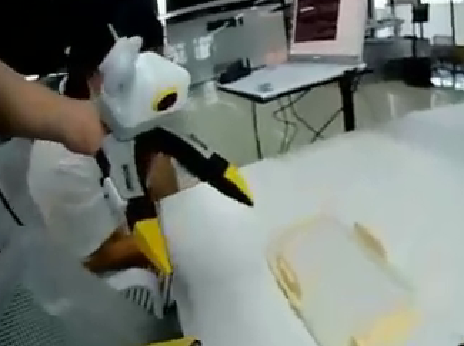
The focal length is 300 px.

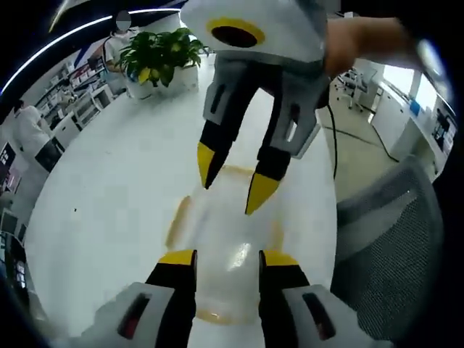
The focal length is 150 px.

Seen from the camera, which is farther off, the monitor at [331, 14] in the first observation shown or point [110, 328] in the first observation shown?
The monitor at [331, 14] in the first observation shown.
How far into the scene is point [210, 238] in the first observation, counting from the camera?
423 mm.
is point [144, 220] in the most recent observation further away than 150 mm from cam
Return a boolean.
True
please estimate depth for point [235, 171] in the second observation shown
289 mm.
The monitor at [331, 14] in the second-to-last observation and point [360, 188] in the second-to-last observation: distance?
498 mm.
